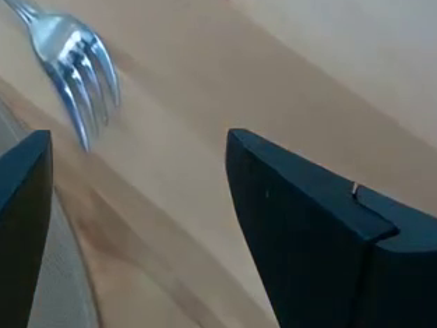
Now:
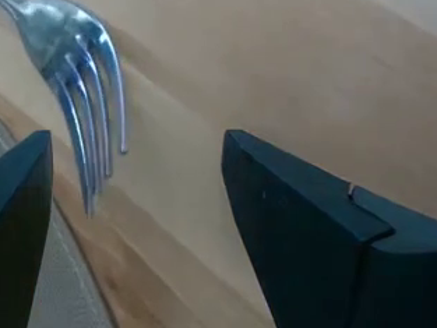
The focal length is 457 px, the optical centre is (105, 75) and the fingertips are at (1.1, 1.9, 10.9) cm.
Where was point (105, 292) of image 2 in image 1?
[76, 230]
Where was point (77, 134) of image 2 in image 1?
[73, 113]
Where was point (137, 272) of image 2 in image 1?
[104, 216]
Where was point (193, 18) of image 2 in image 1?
[163, 37]
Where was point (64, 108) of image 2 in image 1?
[62, 94]
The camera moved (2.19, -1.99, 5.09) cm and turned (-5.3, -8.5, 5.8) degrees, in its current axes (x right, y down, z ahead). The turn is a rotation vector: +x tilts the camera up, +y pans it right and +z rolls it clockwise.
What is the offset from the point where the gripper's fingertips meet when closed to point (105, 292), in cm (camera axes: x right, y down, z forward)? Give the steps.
Same point in image 1: (76, 230)
Lens distortion: small
Corrected for the turn = (76, 230) rotated by (5.3, 8.5, -5.8) degrees = (157, 183)
Disparity in y = 183 - 292 = -109 px
Pixels from centre = 183 - 75 = 108 px
Depth = (focal length · move down - pixels from centre · move ahead) / disparity = (457 · (-1.99) - 108 · 5.09) / (-109) = (-909.43 - 549.72) / (-109) = -1459.15 / (-109) = 13.4 cm
Right of the camera = (x - centre x) · depth / focal length = (105 - 105) · 13.4 / 457 = 0.0 cm
Down from the camera = (y - centre y) · depth / focal length = (292 - 75) · 13.4 / 457 = 6.4 cm
Offset = (right, down, depth) - fingertips = (0.0, 6.4, 13.4) - (1.1, 1.9, 10.9) = (-1.1, 4.5, 2.5) cm
Between the fingers? no
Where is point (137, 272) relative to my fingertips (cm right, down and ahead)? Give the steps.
Same point in image 1: (104, 216)
Lens distortion: small
Corrected for the turn = (104, 216) rotated by (5.3, 8.5, -5.8) degrees = (183, 168)
Disparity in y = 168 - 272 = -104 px
Pixels from centre = 168 - 75 = 93 px
Depth = (focal length · move down - pixels from centre · move ahead) / disparity = (457 · (-1.99) - 93 · 5.09) / (-104) = (-909.43 - 473.37) / (-104) = -1382.8 / (-104) = 13.3 cm
Right of the camera = (x - centre x) · depth / focal length = (137 - 105) · 13.3 / 457 = 0.9 cm
Down from the camera = (y - centre y) · depth / focal length = (272 - 75) · 13.3 / 457 = 5.7 cm
Offset = (right, down, depth) - fingertips = (0.9, 5.7, 13.3) - (1.1, 1.9, 10.9) = (-0.2, 3.8, 2.4) cm
Between the fingers? no
